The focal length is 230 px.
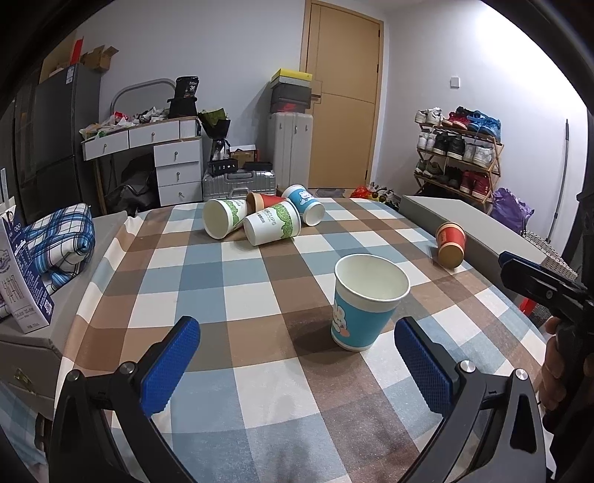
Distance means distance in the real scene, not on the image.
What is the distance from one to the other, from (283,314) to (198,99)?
2.052 meters

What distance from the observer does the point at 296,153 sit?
5.246 feet

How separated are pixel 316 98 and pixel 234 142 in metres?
0.888

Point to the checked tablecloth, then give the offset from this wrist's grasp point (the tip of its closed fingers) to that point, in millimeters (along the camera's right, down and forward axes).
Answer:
(260, 372), offset (-34, 76, 64)

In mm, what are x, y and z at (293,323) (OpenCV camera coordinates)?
(-4, 78, 253)

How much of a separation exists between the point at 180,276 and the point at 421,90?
234.3 cm

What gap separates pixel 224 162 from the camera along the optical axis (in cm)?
128.3

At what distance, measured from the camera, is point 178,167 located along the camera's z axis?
138.9cm

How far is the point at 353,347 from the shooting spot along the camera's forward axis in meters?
0.216

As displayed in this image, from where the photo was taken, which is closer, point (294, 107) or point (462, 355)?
point (462, 355)

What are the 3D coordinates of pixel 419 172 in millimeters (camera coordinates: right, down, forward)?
(934, -620, 1477)

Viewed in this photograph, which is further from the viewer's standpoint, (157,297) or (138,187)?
(138,187)

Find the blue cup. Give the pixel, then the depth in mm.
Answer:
(366,303), 176 mm

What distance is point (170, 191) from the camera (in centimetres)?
145.9

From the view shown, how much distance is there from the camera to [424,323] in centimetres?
25.7

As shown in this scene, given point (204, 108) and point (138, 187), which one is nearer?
point (138, 187)

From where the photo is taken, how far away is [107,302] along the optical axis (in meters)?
0.233

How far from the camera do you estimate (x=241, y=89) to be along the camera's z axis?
5.205 feet

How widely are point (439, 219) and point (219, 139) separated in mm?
1676
